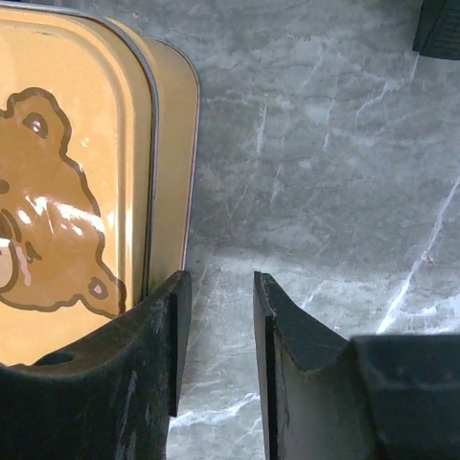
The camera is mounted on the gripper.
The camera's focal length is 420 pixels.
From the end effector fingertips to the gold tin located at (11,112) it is 8.4 cm.
